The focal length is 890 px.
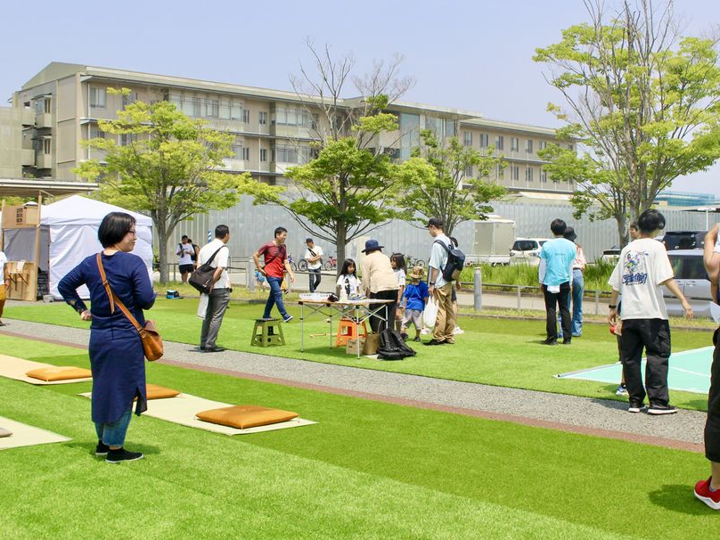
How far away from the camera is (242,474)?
6066 mm

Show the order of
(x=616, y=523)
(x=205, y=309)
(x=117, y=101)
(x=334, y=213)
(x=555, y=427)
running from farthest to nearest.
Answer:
(x=117, y=101), (x=334, y=213), (x=205, y=309), (x=555, y=427), (x=616, y=523)

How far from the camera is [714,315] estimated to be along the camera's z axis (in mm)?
5467

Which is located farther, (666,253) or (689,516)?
(666,253)

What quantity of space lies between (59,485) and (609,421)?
4731 millimetres

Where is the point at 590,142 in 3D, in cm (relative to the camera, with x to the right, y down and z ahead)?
(719, -399, 2749)

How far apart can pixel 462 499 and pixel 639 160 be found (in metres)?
21.6

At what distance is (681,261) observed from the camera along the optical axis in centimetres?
1915

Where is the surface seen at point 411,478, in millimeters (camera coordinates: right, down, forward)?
(347, 1411, 6027)

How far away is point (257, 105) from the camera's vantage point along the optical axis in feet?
213

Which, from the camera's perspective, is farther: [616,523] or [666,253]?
[666,253]

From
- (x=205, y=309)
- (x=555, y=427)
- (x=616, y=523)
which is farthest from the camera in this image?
(x=205, y=309)

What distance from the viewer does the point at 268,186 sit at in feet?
88.6

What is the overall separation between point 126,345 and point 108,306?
304 mm

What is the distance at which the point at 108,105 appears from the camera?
57671mm

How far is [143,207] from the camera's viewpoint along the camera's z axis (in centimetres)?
3434

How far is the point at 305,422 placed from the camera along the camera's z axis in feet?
25.9

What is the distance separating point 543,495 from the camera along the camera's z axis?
5.58 m

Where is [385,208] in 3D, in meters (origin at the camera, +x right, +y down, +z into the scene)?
(0.84, -2.04, 29.29)

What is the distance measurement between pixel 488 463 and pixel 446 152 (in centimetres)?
3271

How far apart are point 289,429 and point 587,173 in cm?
2297

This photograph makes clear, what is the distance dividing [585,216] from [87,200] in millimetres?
25405
